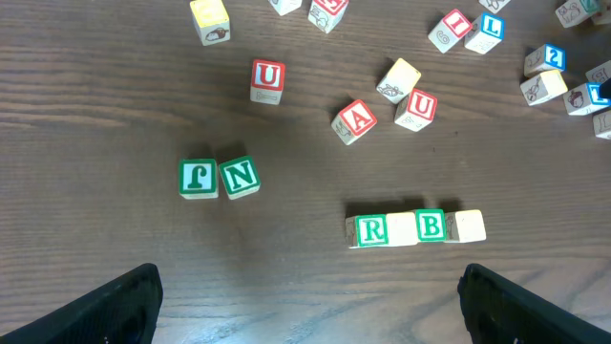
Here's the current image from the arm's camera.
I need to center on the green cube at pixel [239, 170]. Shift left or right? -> left
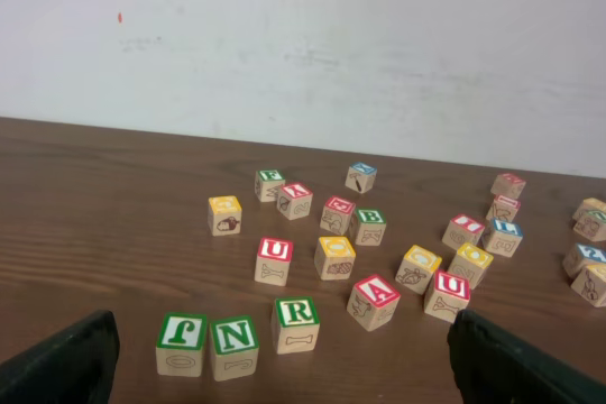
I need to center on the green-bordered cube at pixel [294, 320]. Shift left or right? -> right
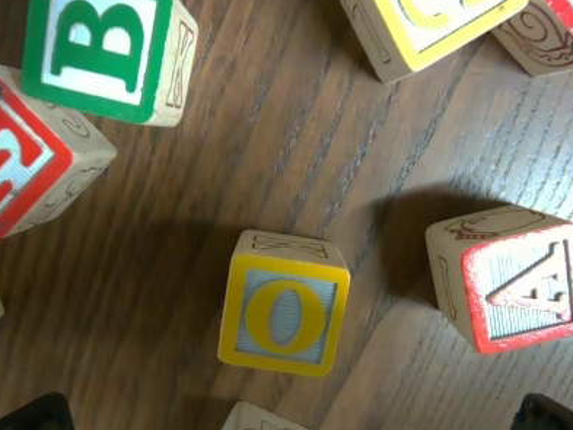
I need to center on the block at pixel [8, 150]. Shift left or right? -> left
